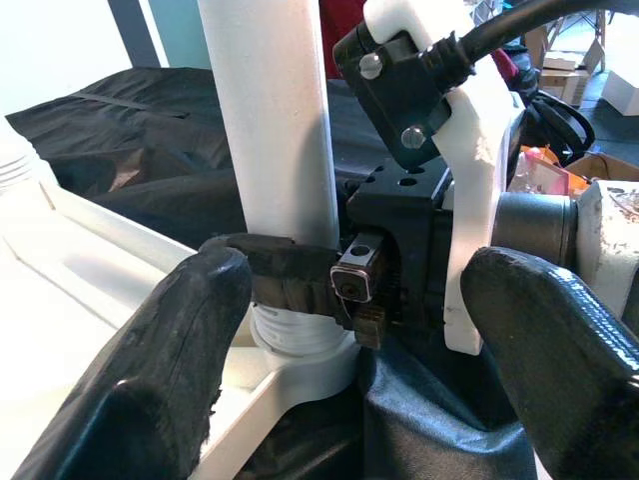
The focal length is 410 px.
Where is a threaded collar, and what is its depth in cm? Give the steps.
Position in the image: (300, 335)
Edges: (249, 326), (343, 342)
Size in the image = √((343 − 249)² + (342 − 326)²) = 95 px
Actual size ≈ 4.2 cm
Distance from the camera = focal length × actual size / size in the image = 410 × 4.2 / 95 = 18.1 cm
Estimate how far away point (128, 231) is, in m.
0.26
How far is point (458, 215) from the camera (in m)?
0.11
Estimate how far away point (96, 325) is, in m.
0.23
